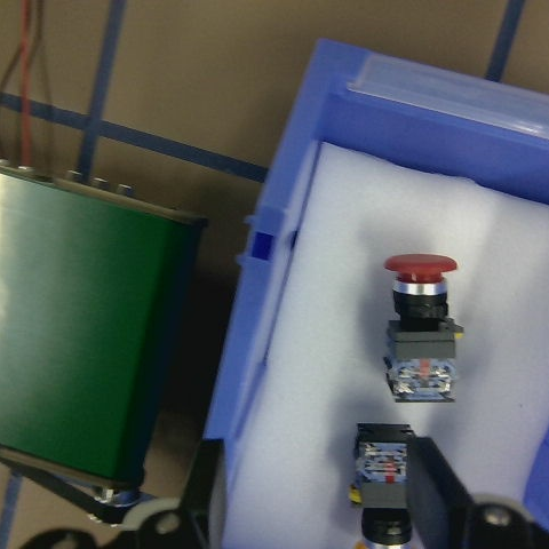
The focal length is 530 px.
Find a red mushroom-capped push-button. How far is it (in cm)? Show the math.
Location: (414, 268)
Endpoints: (386, 268), (456, 268)
Apparent size = 456 - 386 = 70 px
True size: about 3.7 cm
Depth = focal length * true size / apparent size = 530 * 3.7 / 70 = 28.0 cm
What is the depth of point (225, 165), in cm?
34.3
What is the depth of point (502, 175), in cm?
29.6
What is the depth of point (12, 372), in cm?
29.4
